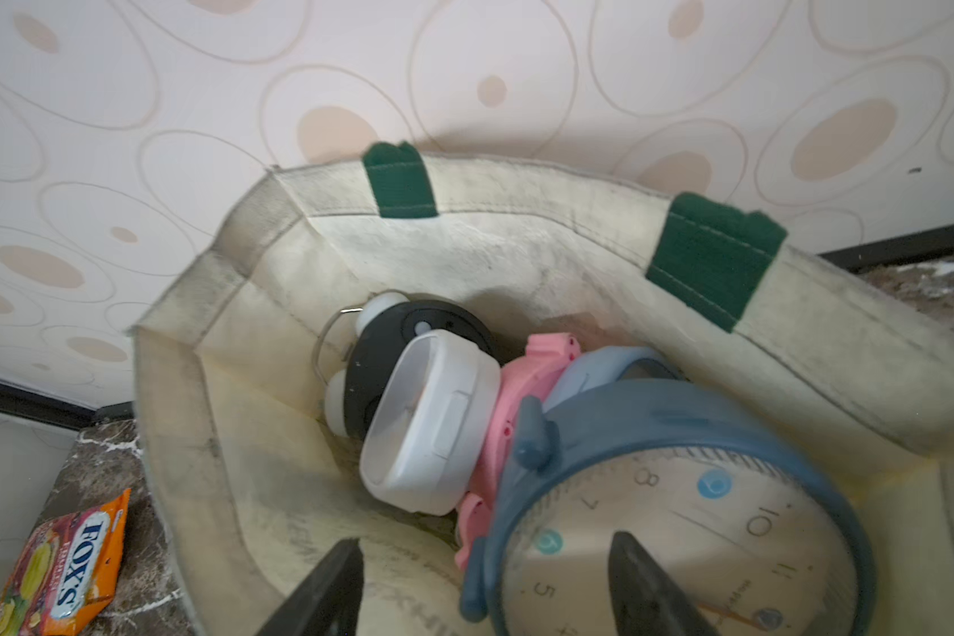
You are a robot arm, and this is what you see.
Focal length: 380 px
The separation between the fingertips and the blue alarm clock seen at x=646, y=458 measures 5.4 centimeters.
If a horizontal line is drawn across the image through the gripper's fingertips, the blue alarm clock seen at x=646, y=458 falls above it.
